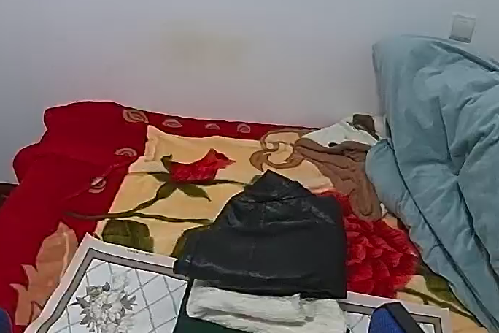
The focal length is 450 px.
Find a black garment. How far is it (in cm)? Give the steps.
Position in the image: (279, 239)
Edges: (202, 229), (345, 238)
Apparent span = √((345 − 202)² + (238 − 229)²) = 143 px
Real span ≈ 28.1 cm
Distance from the camera = focal length × real span ÷ apparent span = 450 × 28.1 ÷ 143 = 88.4 cm
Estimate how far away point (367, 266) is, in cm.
101.5
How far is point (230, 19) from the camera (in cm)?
127.9
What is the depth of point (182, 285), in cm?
97.8
